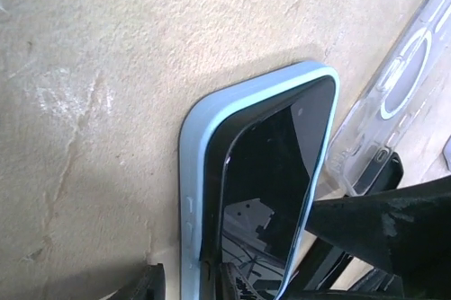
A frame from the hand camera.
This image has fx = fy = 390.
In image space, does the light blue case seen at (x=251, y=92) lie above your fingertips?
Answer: yes
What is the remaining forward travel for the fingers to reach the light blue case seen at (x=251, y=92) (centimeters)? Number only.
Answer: 3.0
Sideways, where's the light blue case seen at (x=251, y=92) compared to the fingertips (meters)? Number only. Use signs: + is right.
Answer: 0.021
